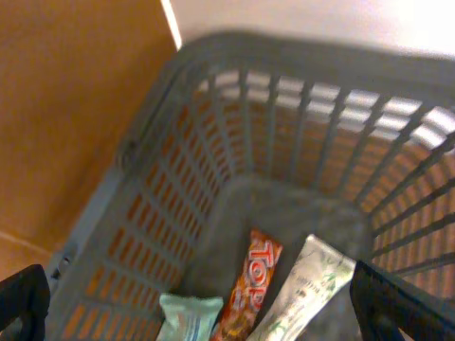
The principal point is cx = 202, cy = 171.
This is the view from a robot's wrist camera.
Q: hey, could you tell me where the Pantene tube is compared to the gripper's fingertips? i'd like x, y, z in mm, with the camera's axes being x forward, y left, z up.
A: (307, -162, -94)
